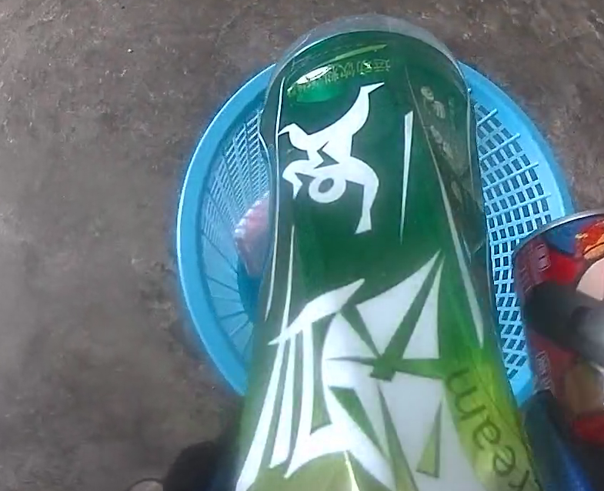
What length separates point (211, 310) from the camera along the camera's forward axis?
0.24 meters

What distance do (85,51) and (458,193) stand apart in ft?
1.62

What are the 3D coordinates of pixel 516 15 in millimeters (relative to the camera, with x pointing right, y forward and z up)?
(289, 572, 339)

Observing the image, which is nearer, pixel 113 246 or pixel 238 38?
pixel 113 246

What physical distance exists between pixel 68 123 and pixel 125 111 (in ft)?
0.21

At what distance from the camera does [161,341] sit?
16.62 inches

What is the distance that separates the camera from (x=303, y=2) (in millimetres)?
510

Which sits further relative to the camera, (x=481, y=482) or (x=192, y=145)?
(x=192, y=145)

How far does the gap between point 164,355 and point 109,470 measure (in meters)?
0.13

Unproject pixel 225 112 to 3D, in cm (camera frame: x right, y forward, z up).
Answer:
(-4.3, 24.7, 7.1)

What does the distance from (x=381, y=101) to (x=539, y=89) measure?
1.828 feet

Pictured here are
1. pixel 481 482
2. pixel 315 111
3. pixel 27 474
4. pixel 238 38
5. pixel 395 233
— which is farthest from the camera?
pixel 238 38

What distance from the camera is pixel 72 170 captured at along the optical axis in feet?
1.42

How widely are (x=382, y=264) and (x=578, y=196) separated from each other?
1.844ft

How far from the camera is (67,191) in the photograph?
43.0 cm

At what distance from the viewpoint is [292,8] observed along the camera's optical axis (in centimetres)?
50.6

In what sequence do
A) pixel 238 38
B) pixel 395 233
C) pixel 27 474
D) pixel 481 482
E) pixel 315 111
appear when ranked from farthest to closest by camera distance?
pixel 238 38, pixel 27 474, pixel 315 111, pixel 395 233, pixel 481 482

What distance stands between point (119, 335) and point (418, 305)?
38.9 cm

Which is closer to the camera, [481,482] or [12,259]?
[481,482]

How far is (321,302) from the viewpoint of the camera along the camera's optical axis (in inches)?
3.59

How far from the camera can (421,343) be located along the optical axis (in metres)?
0.08

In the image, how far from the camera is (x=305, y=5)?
0.51 m

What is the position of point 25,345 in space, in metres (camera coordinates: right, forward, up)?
(-0.274, 0.397, -0.088)
